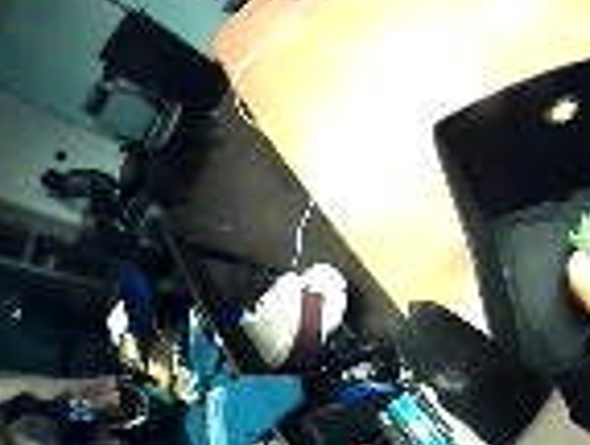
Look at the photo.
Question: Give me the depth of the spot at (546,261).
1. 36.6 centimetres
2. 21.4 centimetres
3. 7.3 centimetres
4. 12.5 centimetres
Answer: 1

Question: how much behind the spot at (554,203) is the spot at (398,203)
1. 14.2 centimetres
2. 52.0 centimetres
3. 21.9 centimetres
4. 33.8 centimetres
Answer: 3

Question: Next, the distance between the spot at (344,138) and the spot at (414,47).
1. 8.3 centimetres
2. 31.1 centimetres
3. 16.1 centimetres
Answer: 2

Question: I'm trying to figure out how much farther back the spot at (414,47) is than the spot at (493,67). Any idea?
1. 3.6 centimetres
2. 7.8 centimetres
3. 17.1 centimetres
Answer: 3

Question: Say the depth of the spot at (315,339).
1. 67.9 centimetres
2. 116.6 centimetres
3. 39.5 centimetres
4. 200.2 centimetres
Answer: 2

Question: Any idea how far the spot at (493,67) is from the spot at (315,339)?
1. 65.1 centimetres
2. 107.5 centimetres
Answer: 2

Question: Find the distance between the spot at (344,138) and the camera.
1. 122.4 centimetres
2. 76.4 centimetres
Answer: 2

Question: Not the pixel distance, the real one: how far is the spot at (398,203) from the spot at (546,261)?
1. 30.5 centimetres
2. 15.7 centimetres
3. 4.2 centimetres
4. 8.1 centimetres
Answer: 1

